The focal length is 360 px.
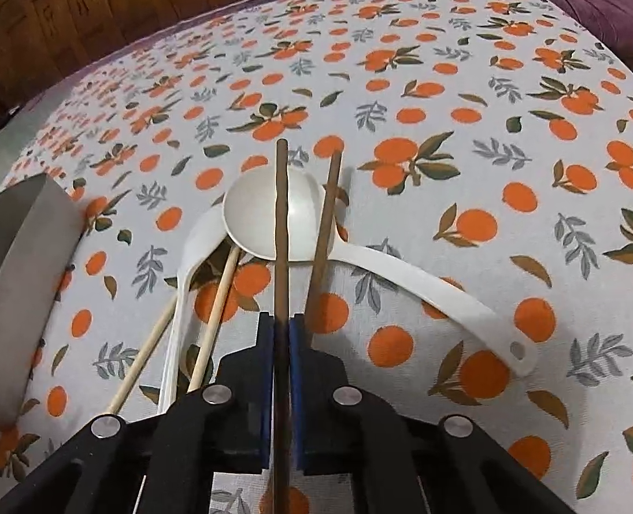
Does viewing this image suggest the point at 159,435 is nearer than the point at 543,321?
Yes

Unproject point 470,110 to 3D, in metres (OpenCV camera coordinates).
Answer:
(0.110, -0.100, 0.218)

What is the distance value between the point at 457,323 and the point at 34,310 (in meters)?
0.269

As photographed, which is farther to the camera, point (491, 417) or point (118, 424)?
point (491, 417)

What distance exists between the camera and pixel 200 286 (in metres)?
0.191

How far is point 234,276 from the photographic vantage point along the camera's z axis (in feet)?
0.620

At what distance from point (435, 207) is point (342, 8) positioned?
1.156 feet

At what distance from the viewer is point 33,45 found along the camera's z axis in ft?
3.484

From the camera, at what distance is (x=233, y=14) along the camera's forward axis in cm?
48.5

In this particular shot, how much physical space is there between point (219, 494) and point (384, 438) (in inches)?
4.07

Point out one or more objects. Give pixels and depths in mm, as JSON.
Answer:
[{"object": "tray", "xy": [6, 287], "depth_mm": 172}]

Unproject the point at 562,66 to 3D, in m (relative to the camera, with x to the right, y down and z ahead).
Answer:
(0.223, -0.160, 0.224)

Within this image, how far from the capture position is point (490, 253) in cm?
16.0

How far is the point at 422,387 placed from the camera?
0.136 metres

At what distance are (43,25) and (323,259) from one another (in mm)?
1812

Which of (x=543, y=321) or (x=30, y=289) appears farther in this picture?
(x=30, y=289)

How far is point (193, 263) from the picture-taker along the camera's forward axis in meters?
0.180

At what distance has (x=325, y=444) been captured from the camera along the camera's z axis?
0.231 feet
